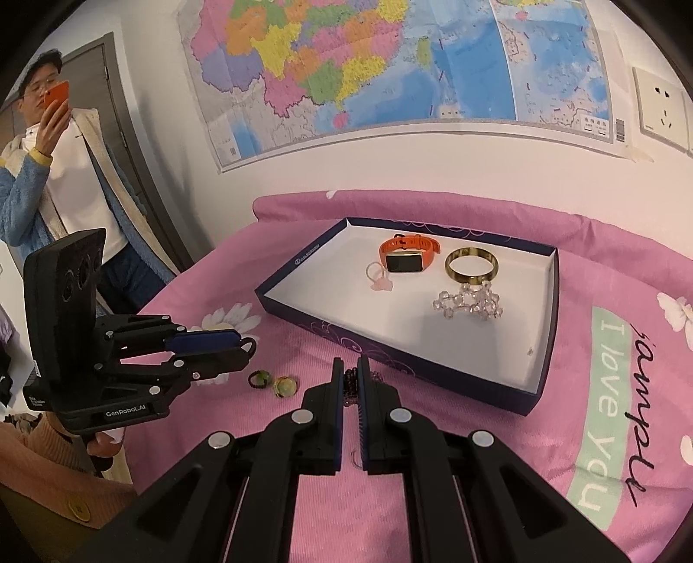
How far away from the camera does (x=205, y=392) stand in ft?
0.776

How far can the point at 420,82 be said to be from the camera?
26.1 cm

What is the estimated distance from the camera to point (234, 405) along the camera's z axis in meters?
0.218

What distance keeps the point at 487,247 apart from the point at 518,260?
1.60 inches

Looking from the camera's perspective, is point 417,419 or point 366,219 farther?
point 366,219

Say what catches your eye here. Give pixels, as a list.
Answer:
- dark red beaded bracelet (352, 383)
- small dark bead ring (259, 380)
- orange phone (56, 97)
- black ring (252, 348)

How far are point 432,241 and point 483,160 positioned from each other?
0.467 ft

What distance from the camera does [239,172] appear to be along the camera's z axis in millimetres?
640

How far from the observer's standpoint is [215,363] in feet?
0.513

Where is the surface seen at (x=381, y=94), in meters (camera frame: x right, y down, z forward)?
(0.050, -0.303, 0.305)

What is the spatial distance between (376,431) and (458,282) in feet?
0.741

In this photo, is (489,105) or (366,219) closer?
(489,105)

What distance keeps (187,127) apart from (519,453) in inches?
43.03

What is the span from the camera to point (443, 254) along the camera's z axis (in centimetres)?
30.4

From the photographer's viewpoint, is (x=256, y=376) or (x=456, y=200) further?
(x=456, y=200)

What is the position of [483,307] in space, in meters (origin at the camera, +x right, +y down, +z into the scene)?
(0.127, 0.007, 0.227)

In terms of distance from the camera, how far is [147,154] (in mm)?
962

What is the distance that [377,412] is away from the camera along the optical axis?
0.083 metres
